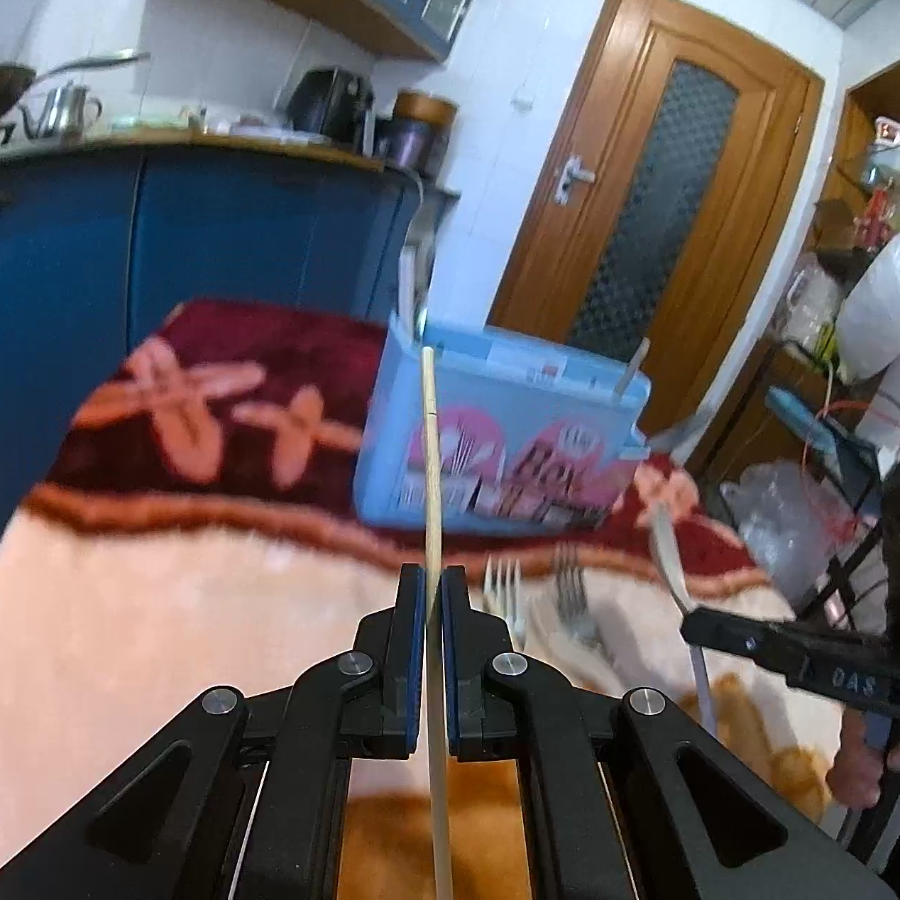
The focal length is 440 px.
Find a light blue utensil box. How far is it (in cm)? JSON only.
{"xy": [539, 440], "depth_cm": 24.0}
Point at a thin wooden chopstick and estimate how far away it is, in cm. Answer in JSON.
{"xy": [440, 792], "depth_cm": 9.9}
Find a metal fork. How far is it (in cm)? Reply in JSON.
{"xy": [503, 574], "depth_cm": 23.9}
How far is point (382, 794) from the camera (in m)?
0.13
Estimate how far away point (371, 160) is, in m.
0.84
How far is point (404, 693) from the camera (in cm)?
7.0
